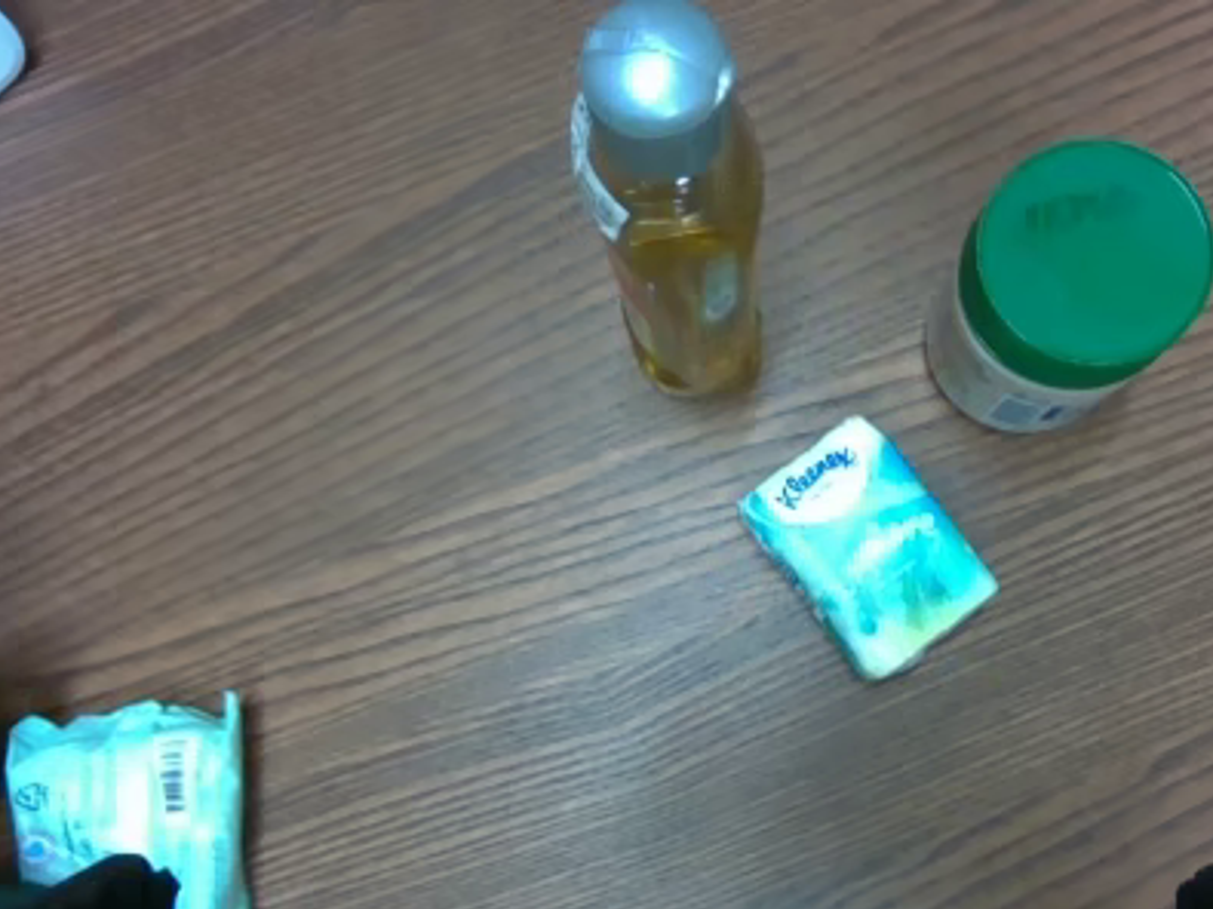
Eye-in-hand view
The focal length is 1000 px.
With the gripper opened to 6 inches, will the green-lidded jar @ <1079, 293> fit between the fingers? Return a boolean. true
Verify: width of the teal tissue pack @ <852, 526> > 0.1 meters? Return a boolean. false
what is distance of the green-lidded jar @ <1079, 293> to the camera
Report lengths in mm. Estimated at 269 millimeters.
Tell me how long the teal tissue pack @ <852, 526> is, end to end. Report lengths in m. I'd say 0.072 meters.
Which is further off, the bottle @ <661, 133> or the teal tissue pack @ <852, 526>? The teal tissue pack is further away.
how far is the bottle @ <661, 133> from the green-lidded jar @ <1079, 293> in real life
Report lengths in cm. Around 13.0 centimeters.
